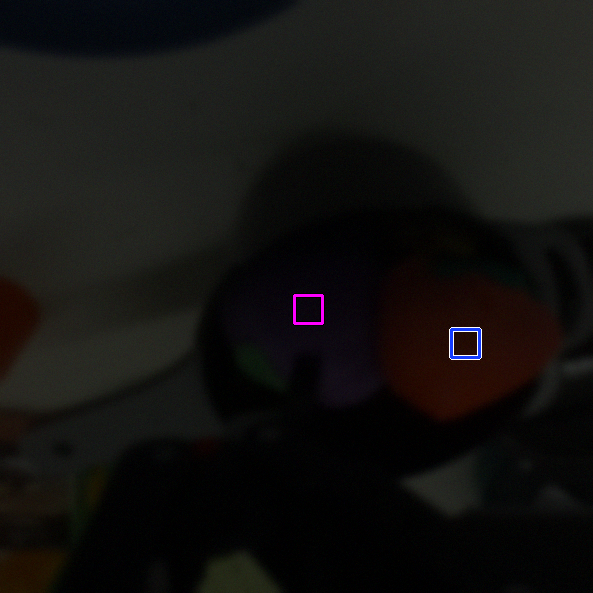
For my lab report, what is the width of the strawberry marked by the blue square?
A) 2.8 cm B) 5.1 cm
B
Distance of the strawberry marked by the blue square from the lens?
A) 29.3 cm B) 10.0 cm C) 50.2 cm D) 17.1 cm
D
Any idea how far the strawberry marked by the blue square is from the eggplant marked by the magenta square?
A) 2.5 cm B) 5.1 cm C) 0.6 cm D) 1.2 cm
B
